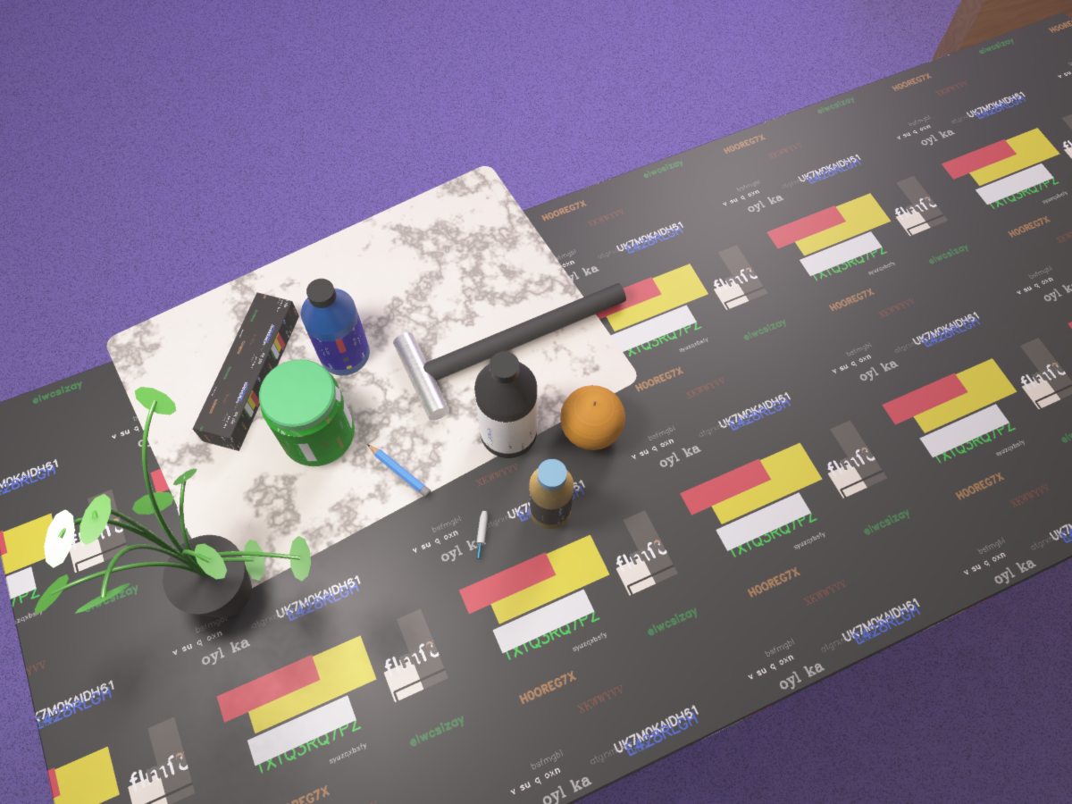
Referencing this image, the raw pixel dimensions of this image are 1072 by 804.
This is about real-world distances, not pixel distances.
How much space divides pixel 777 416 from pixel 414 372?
1.415 feet

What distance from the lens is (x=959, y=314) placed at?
1174mm

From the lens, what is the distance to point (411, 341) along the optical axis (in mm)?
1128

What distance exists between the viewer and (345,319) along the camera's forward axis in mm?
1046

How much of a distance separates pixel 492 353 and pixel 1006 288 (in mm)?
655

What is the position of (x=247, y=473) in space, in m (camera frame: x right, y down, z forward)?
(-0.332, 0.082, 1.083)

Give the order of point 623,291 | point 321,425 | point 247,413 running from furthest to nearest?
point 623,291
point 247,413
point 321,425

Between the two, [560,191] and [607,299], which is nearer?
[607,299]

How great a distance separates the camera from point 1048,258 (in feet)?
3.97

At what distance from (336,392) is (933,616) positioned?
0.69m

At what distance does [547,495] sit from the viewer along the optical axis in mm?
974

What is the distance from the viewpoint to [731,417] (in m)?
1.11

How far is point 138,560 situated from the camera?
104.0 cm

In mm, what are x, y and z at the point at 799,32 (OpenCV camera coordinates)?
(618, -868, 2215)

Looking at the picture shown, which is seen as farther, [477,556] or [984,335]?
[984,335]

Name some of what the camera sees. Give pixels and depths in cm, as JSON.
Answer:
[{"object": "bottle", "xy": [550, 494], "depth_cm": 97.2}]

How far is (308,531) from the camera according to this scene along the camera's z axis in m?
1.05

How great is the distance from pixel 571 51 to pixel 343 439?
56.91 inches
